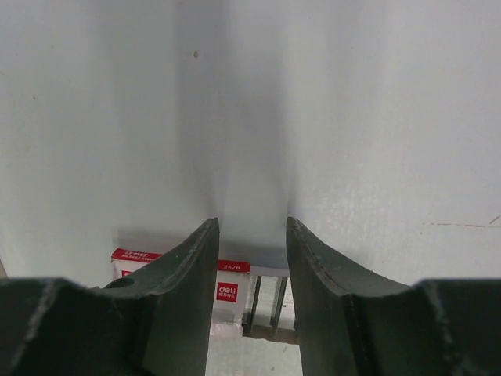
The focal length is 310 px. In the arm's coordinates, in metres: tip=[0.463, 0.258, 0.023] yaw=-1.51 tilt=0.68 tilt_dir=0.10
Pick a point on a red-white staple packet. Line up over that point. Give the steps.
Red-white staple packet: pixel (232, 281)
Where the gripper would land: (251, 224)
Error right in the picture ≈ -0.009 m
Error up in the picture ≈ -0.027 m
Picture right, in the arm's axes = (cos(yaw), sin(yaw)) = (cos(-1.51), sin(-1.51)) = (0.061, -0.998)
Picture up, in the arm's axes = (-sin(yaw), cos(yaw)) = (0.998, 0.061)
Move = error right × picture right + error up × picture up = -0.009 × (0.061, -0.998) + (-0.027) × (0.998, 0.061) = (-0.027, 0.007) m
New position = tip + move = (0.463, 0.258) + (-0.027, 0.007) = (0.436, 0.265) m
Length of the move = √((-0.027)² + 0.007²) = 0.028 m
Already lined up (within 0.02 m)? 0.028 ≥ 0.02, so no
